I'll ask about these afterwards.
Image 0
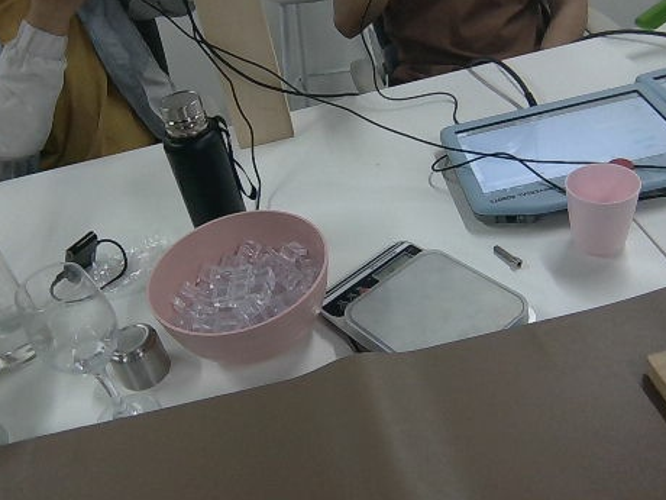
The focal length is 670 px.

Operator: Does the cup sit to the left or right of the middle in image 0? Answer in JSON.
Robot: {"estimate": "right"}
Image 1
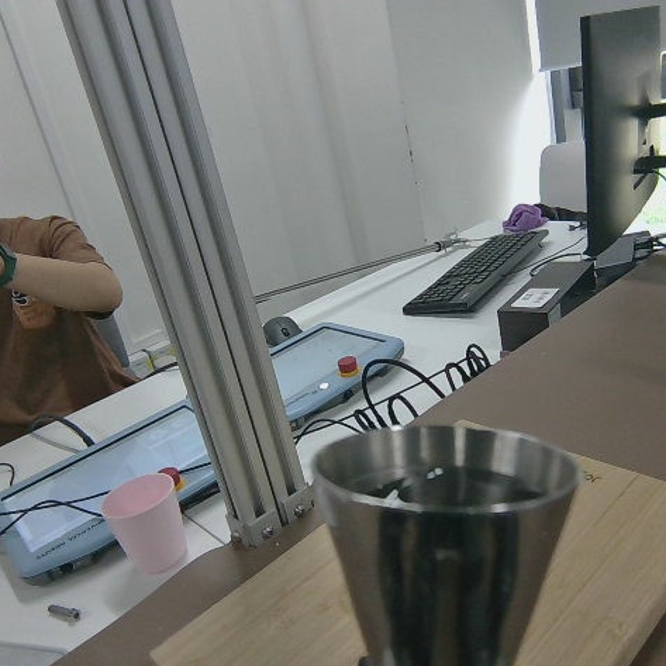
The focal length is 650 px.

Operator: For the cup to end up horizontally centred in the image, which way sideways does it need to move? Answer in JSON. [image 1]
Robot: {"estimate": "right"}
